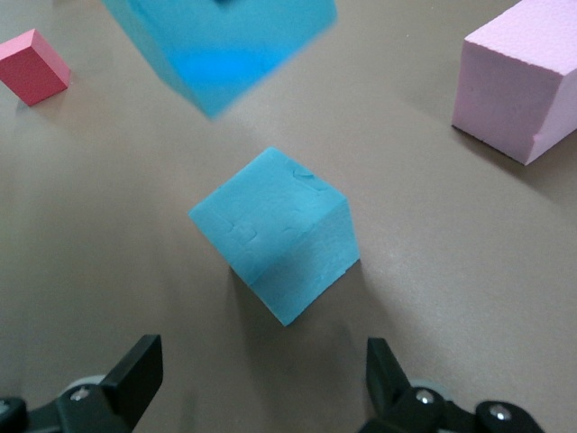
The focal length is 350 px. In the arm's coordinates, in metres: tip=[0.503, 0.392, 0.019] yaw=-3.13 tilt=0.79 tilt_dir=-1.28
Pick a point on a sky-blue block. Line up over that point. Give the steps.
Sky-blue block: pixel (277, 221)
Going straight down, the gripper lands at: (285, 360)
Gap right in the image ≈ 0.015 m, ignoring height (the point only appears left of the landing spot because of the viewpoint)
Gap up in the image ≈ 0.047 m
Image right, in the arm's axes = (cos(yaw), sin(yaw)) = (cos(-3.13), sin(-3.13)) = (-1.000, -0.012)
Image up, in the arm's axes = (-sin(yaw), cos(yaw)) = (0.012, -1.000)
Move = gap right · image right + gap up · image up = 0.015 · (-1.000, -0.012) + 0.047 · (0.012, -1.000) = (-0.014, -0.047) m
Target = tip + move = (0.503, 0.392) + (-0.014, -0.047) = (0.489, 0.345) m
Distance to move = √((-0.014)² + (-0.047)²) = 0.049 m
Lined up to begin with (within 0.02 m)? 0.049 ≥ 0.02, so no
